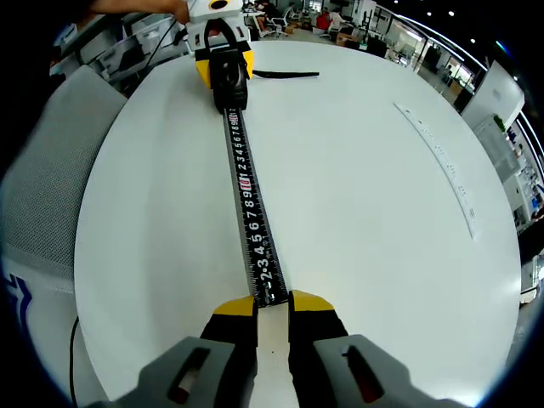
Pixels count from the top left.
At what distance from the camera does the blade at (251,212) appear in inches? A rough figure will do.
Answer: 6 inches
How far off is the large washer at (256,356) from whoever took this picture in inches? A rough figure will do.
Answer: I can't spot any large washer.
